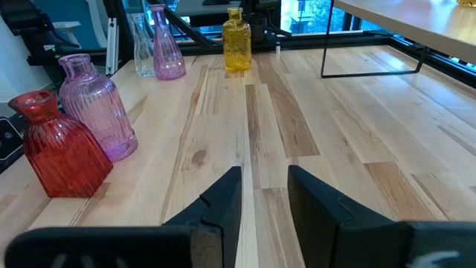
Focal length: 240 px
Can you say whether moving the gripper left would take it away from the ribbed pink vase seen at (90, 97)?
A) No
B) Yes
A
Is the straight-line distance from the robot's fingertips to the red vase seen at (71, 164) more than 0.1 metres?
A) Yes
B) No
A
fingertips short of the ribbed pink vase seen at (90, 97) after moving the gripper 0.29 metres forward?
A) No
B) Yes
A
In the image, to move the ribbed pink vase seen at (90, 97) to the red vase seen at (71, 164), is the direction down or up?
A) up
B) down
B
